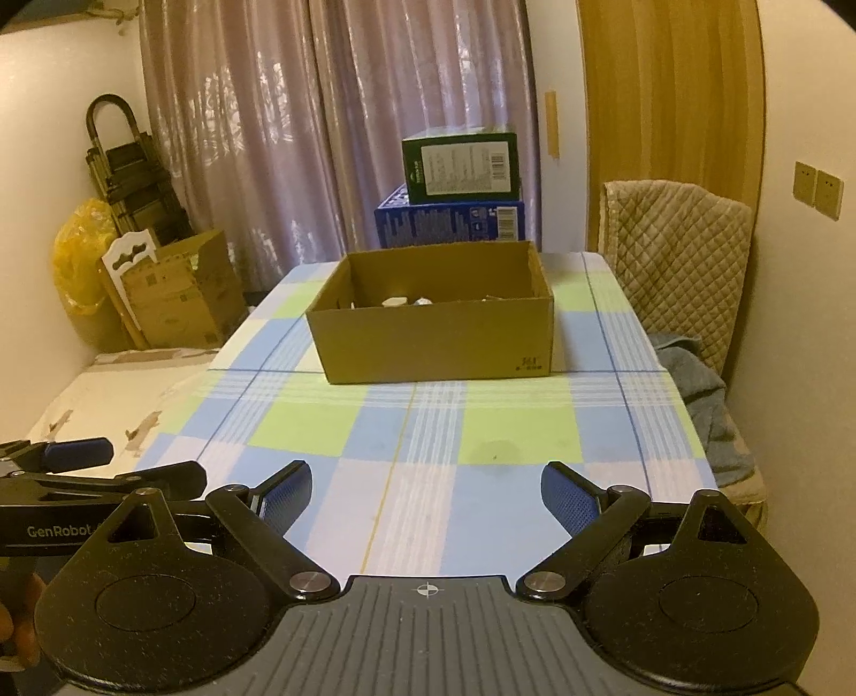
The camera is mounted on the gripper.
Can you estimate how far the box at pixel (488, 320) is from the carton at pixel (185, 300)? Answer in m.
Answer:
1.219 meters
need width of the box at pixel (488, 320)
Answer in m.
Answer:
0.329 meters
